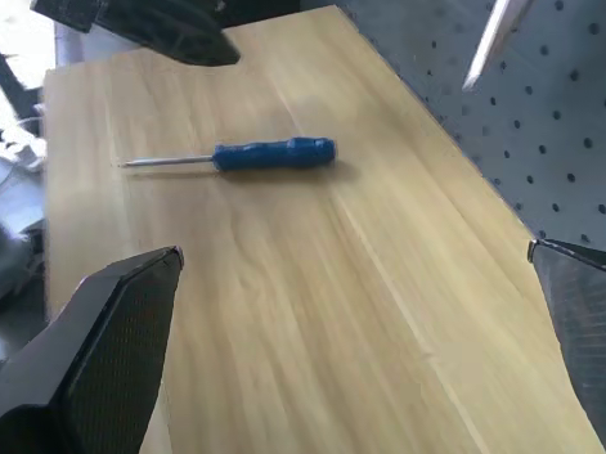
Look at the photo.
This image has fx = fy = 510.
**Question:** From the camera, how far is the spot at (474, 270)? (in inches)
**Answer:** 12.4 in

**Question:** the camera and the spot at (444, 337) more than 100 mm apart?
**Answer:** yes

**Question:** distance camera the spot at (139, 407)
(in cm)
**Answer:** 8.2 cm

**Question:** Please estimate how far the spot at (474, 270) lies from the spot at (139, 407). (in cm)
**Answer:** 26.7 cm

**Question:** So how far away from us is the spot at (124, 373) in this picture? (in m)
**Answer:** 0.075 m

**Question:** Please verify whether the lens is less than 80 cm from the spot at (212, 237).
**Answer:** yes

